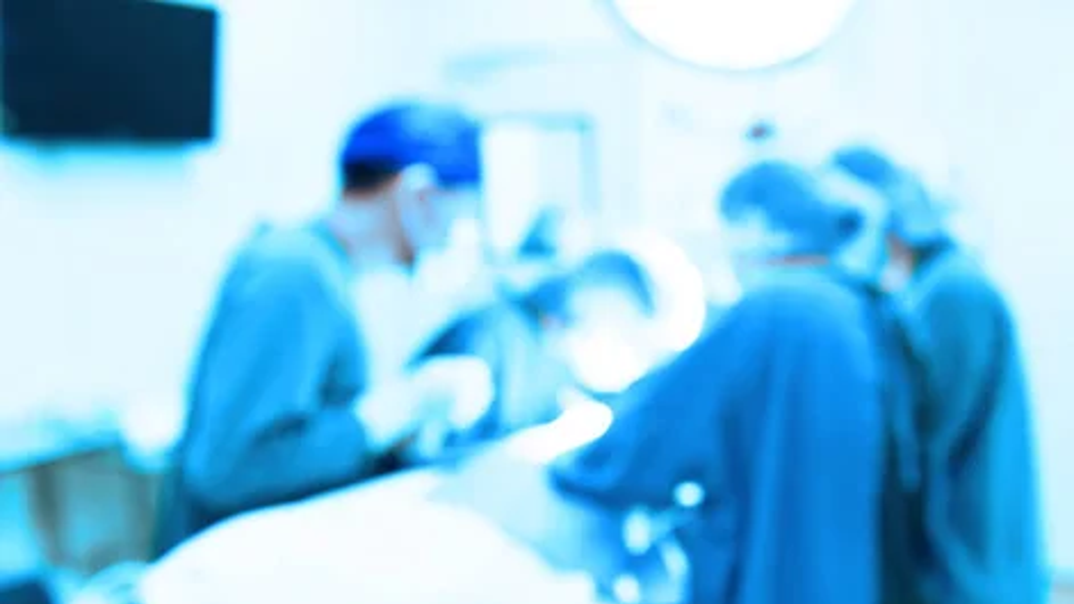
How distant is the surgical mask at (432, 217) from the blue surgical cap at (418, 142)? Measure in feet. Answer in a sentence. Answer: That's roughly 0.5 ft.
